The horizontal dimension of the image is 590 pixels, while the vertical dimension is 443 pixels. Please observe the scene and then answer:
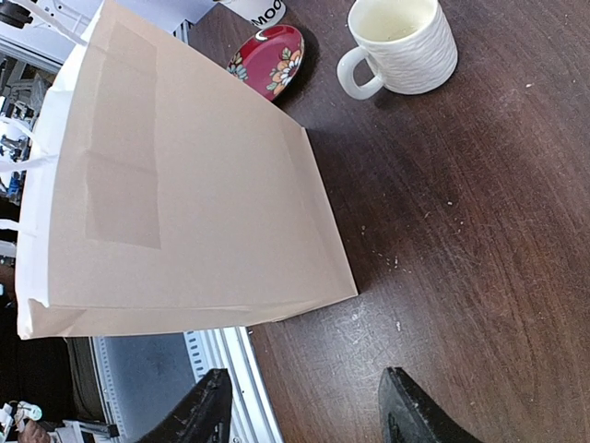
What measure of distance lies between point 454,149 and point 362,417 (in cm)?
28.4

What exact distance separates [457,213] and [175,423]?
27.4 centimetres

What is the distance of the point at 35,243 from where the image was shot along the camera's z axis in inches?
3.39

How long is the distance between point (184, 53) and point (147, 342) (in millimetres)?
483

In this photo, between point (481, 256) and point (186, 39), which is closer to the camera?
point (481, 256)

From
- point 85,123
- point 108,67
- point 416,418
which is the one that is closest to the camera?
point 416,418

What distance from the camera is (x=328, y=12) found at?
39.3 cm

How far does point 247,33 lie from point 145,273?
50.9cm

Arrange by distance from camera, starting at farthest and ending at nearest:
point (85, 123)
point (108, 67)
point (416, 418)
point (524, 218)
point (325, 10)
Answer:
point (325, 10), point (524, 218), point (108, 67), point (85, 123), point (416, 418)

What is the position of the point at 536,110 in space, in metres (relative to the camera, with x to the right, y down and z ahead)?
(0.228, -0.105, 0.230)

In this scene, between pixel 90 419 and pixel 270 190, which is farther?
pixel 90 419

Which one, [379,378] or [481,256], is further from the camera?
[379,378]

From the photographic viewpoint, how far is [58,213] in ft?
0.315

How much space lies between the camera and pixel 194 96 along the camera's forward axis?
201 mm

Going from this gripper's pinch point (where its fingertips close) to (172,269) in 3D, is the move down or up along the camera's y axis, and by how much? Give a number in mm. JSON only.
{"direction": "up", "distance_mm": 31}

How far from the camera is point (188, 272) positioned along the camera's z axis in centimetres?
14.4

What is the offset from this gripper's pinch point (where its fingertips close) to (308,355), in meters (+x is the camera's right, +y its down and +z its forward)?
(0.008, 0.094, 0.227)

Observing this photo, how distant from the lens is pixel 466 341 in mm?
237

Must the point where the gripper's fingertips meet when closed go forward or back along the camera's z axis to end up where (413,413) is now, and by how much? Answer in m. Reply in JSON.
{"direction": "back", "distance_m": 0.026}

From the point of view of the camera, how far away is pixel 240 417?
13.84 inches

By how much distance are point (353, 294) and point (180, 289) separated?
20.1 cm

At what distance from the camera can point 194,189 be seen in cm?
16.9

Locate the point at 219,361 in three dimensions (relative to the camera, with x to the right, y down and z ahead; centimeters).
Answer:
(-10.7, 19.1, 38.2)

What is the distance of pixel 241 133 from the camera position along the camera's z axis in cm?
23.7

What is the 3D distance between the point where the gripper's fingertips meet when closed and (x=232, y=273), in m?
0.090

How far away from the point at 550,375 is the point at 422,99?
29.8 centimetres

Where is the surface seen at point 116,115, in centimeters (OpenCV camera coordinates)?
(-9.4, -5.3, 13.6)
